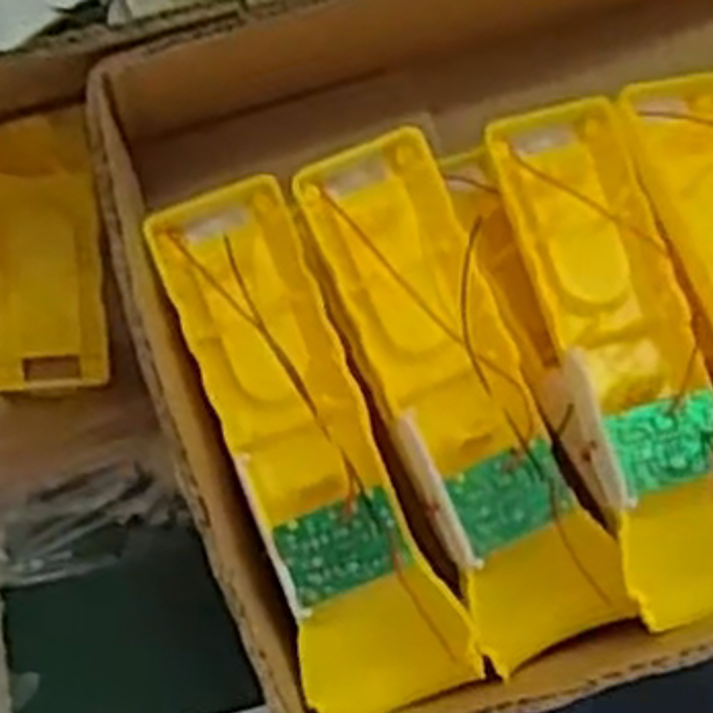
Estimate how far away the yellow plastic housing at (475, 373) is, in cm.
41.8
